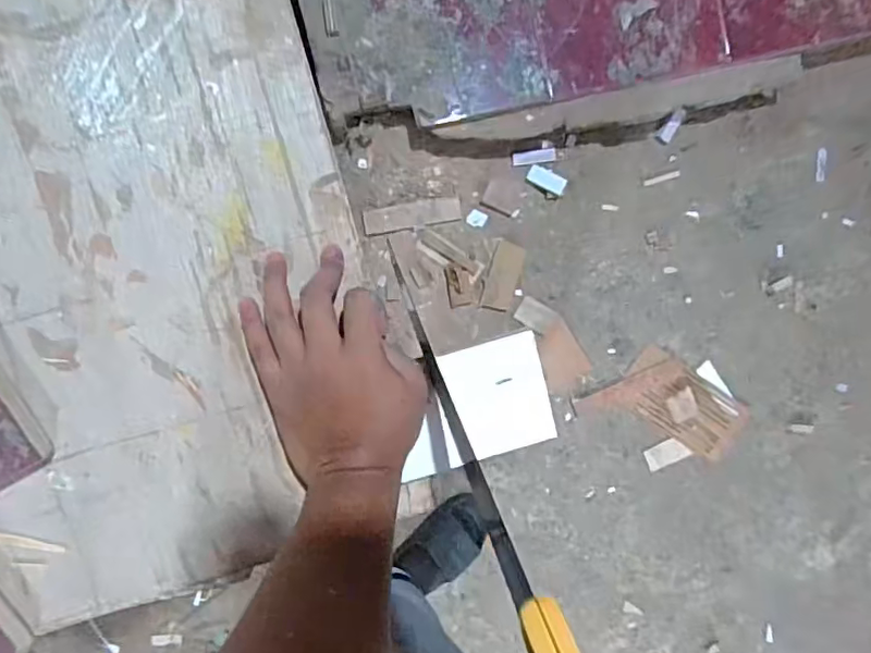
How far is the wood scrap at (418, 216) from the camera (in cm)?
110.1
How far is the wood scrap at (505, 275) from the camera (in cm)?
112.6
